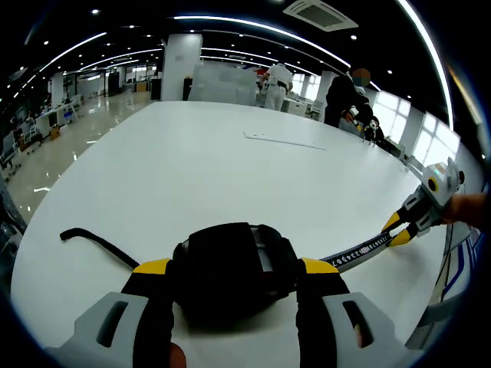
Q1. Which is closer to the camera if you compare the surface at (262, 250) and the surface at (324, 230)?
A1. The surface at (262, 250) is closest.

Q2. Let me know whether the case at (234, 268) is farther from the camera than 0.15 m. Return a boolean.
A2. false

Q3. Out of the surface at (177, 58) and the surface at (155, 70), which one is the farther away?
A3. The surface at (155, 70), it's more distant.

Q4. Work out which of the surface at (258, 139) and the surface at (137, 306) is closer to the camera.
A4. That's the surface at (137, 306).

